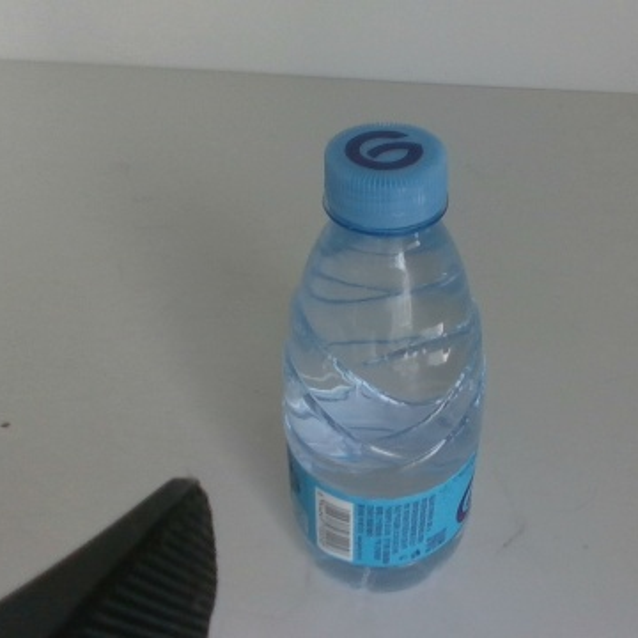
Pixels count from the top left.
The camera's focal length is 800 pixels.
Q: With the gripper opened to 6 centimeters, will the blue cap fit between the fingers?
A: Yes.
